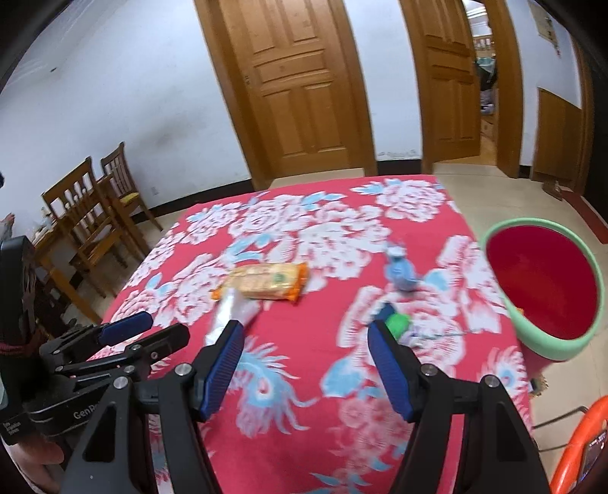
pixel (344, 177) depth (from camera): 168.0 centimeters.
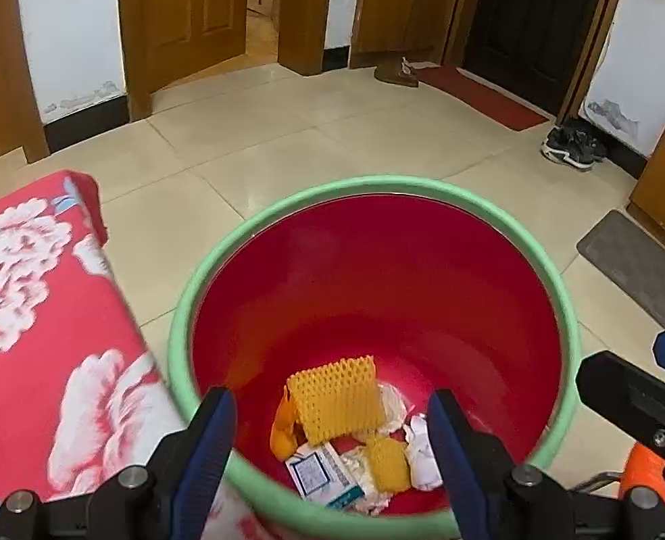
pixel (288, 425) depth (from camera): 38.7 centimeters.
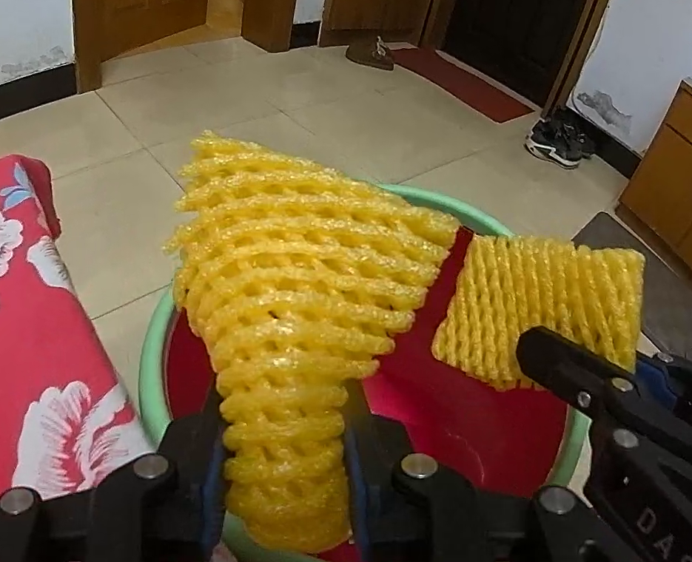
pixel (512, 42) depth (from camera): 209.5 centimeters.
